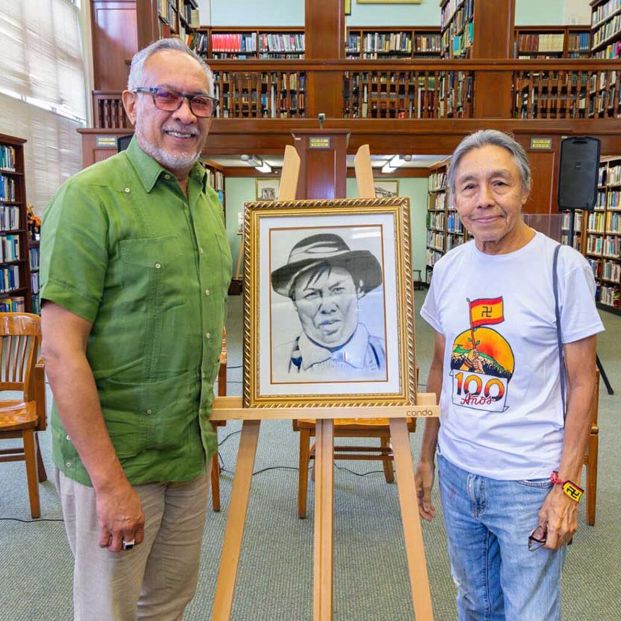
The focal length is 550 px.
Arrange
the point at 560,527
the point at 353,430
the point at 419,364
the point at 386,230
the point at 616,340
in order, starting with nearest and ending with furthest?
the point at 560,527 → the point at 386,230 → the point at 353,430 → the point at 419,364 → the point at 616,340

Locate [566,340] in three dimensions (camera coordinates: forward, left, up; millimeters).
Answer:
(1110, -515, -60)

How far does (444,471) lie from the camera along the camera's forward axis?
4.19 ft

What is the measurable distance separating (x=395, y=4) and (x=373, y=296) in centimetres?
1000

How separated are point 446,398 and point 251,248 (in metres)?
0.58

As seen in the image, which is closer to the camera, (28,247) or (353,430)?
(353,430)

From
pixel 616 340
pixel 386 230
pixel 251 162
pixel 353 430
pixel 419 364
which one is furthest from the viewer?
pixel 251 162

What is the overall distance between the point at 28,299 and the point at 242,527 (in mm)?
6130

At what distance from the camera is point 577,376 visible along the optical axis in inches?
44.1

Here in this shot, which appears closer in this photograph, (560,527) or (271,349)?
(560,527)

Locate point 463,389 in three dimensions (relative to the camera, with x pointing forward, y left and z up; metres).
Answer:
(1.20, -0.33, -0.17)

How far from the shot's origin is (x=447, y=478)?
1.27 metres

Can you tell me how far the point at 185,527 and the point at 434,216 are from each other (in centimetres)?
996

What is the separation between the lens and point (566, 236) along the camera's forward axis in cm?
589

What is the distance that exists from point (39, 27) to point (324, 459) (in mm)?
7347

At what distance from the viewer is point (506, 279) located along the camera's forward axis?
115 centimetres

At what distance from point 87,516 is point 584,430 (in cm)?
101

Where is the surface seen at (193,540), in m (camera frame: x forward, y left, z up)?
(1.34, 0.28, -0.56)

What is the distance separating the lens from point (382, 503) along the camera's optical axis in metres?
2.65

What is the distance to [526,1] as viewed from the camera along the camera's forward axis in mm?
9414

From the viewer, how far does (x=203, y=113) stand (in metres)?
1.19

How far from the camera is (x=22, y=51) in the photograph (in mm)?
6371

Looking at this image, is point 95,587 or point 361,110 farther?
point 361,110
